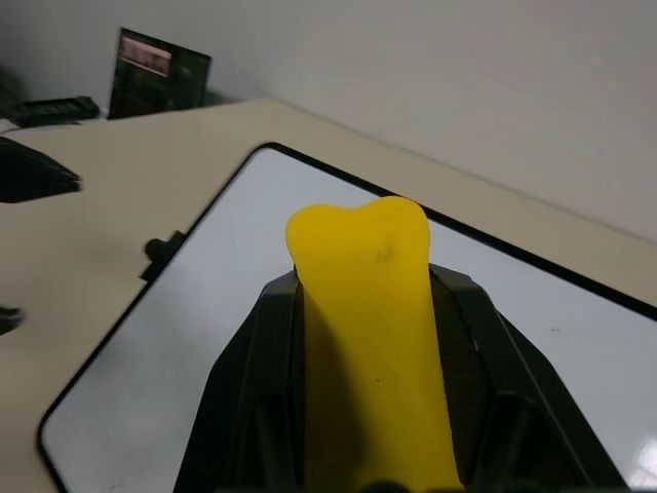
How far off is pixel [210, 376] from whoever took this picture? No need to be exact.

Maybe 7 cm.

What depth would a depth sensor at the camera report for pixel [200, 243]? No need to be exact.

It's 22 cm away.

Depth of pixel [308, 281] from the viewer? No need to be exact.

I'd estimate 9 cm.

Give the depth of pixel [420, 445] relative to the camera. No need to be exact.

Maybe 8 cm.

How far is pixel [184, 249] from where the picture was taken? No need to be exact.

Roughly 22 cm.

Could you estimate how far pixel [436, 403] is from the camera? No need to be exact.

Somewhere near 8 cm.

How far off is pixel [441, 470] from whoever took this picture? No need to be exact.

I'd say 7 cm.

